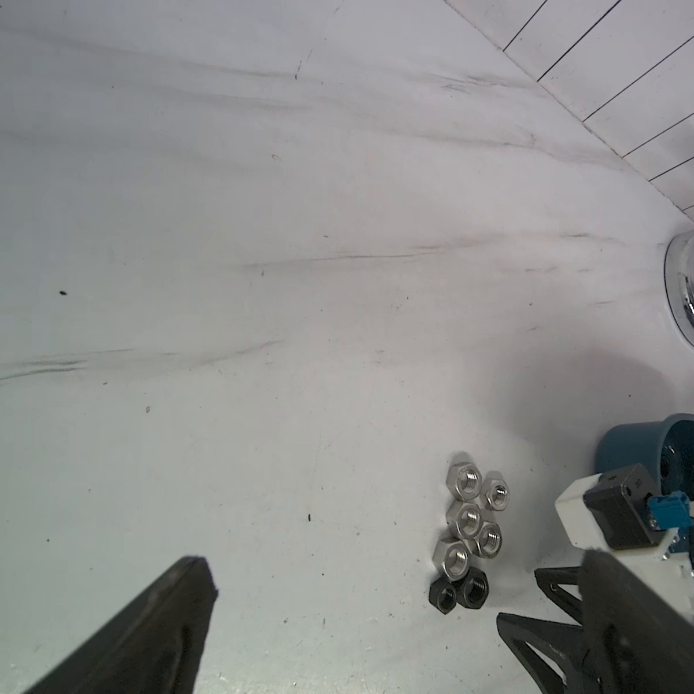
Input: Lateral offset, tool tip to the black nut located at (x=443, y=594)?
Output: Right: 4.8 cm
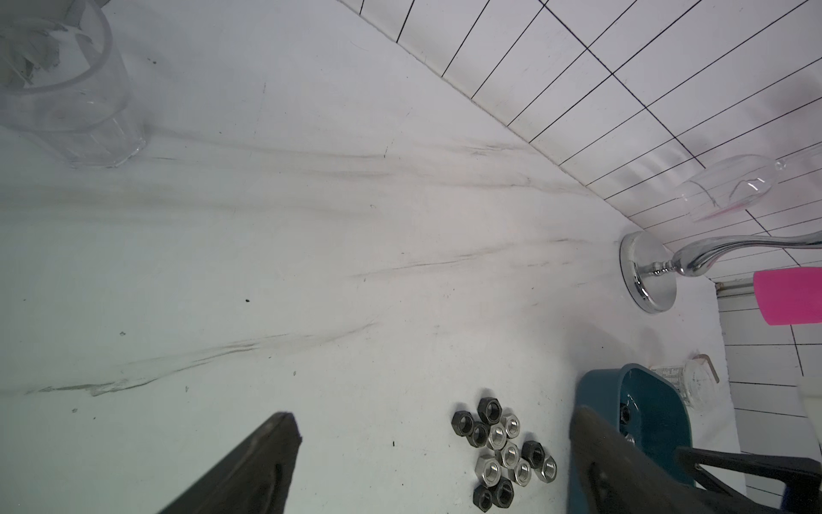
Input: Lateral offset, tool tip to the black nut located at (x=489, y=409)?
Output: Right: 7.7 cm
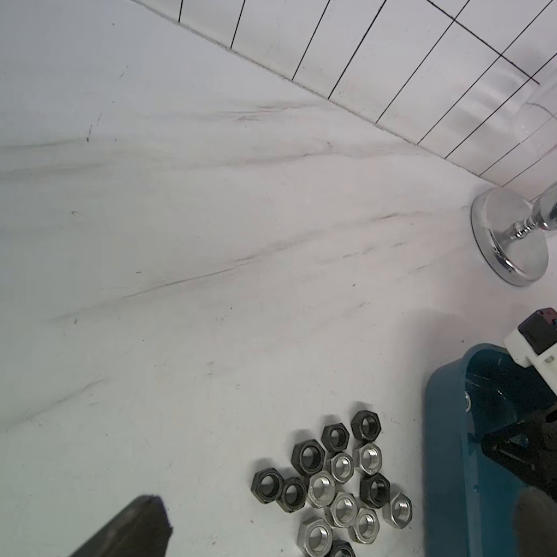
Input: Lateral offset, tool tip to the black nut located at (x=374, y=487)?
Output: Right: 4.4 cm
